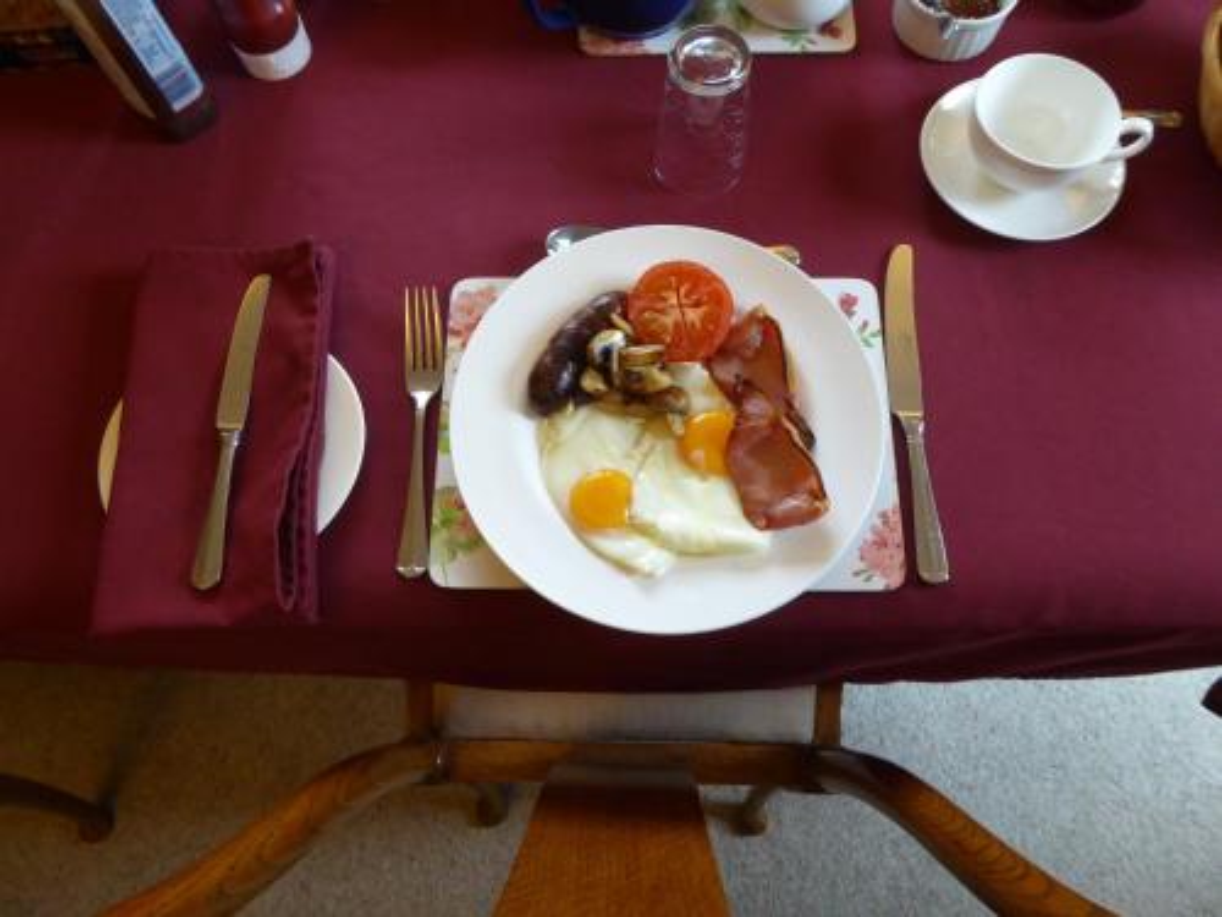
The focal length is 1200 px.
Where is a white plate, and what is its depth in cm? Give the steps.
Location: (519, 465)
Edges: (450, 431), (881, 446)
Size in pixels = √((881 − 450)² + (446 − 431)²) = 431 px
Physical size ≈ 25.9 cm
Distance = focal length × physical size ÷ size in pixels = 1200 × 25.9 ÷ 431 = 72.1 cm
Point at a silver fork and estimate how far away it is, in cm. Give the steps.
Location: (419, 392)
Edges: (411, 578), (424, 287)
Size in pixels = √((424 − 411)² + (578 − 287)²) = 291 px
Physical size ≈ 19.1 cm
Distance = focal length × physical size ÷ size in pixels = 1200 × 19.1 ÷ 291 = 78.8 cm
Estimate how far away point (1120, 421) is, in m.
0.768
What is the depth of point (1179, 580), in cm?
72.6
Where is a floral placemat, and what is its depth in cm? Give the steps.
Location: (492, 573)
Edges: (438, 465), (893, 465)
Size in pixels = 893 − 438 = 455 px
Physical size ≈ 27.8 cm
Distance = focal length × physical size ÷ size in pixels = 1200 × 27.8 ÷ 455 = 73.3 cm
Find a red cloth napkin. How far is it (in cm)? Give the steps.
Location: (191, 443)
Edges: (186, 624), (250, 253)
Size in pixels = √((250 − 186)² + (624 − 253)²) = 376 px
Physical size ≈ 23.2 cm
Distance = focal length × physical size ÷ size in pixels = 1200 × 23.2 ÷ 376 = 74.0 cm
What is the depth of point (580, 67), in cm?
88.8
